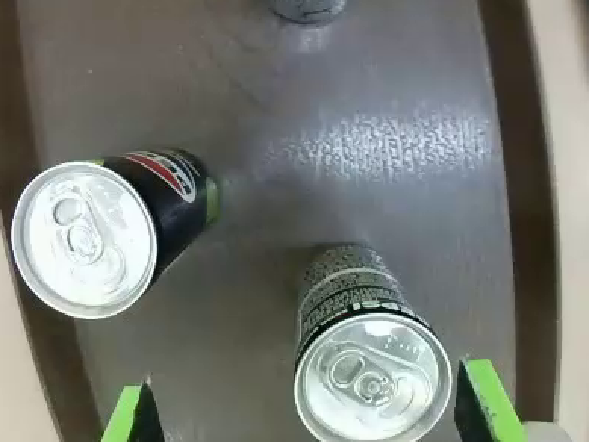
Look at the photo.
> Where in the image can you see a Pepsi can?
(371, 377)
